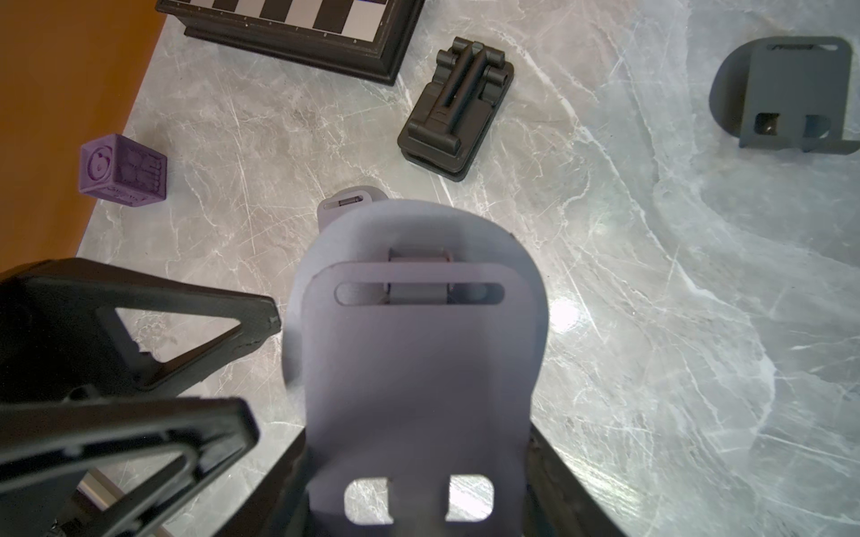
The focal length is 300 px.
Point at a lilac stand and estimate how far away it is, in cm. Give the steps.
Position in the image: (123, 170)
Endpoints: (115, 202), (131, 140)
Span in the image = sqrt((131 - 115)^2 + (202 - 140)^2) = 64 px
True span: about 7.5 cm
Distance from the camera = focal length * true span / span in the image = 300 * 7.5 / 64 = 35.2 cm
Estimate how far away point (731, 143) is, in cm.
24.3
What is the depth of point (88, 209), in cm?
44.0
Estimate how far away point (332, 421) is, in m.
0.08
